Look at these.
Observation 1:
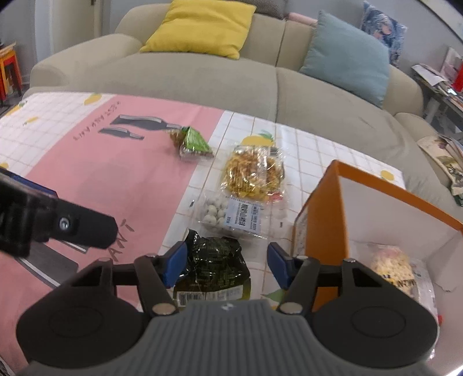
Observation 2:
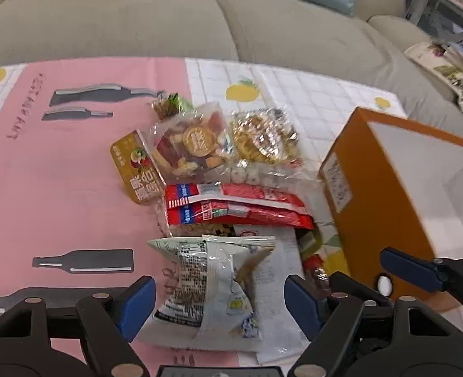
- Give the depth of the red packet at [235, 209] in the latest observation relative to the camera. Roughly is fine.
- about 277mm
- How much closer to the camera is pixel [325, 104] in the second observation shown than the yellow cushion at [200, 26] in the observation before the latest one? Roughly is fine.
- 206mm
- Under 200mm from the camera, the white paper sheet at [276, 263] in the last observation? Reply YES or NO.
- NO
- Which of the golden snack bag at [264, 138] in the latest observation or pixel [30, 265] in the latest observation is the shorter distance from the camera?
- pixel [30, 265] in the latest observation
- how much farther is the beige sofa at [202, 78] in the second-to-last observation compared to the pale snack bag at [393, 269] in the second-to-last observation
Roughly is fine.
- about 384mm
